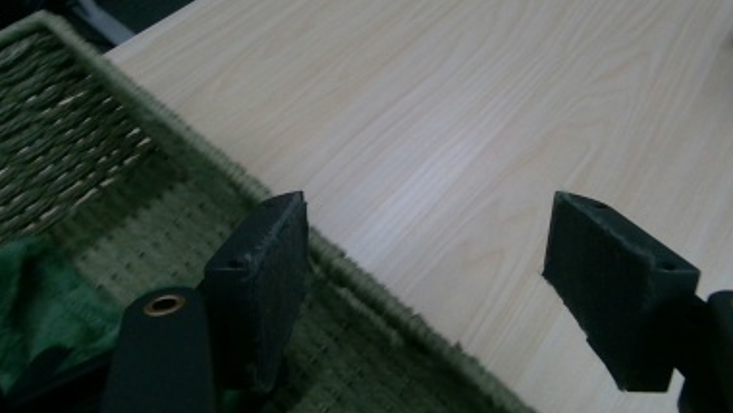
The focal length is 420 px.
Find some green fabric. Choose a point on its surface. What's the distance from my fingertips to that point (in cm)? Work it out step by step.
Where the fingertips would meet: at (427, 222), depth: about 11.4 cm
Green fabric: at (47, 311), depth: about 23.2 cm
Forward = object depth - fingertip depth = 23.2 - 11.4 = 11.8 cm
Right of the fingertips: about -20.2 cm
Down from the fingertips: about 5.8 cm
Distance = sqrt(forward^2 + right^2 + down^2) = sqrt(11.8^2 + (-20.2)^2 + 5.8^2) = 24.1 cm
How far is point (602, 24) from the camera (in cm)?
38.0
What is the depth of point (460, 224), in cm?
27.7
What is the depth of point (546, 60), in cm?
35.5
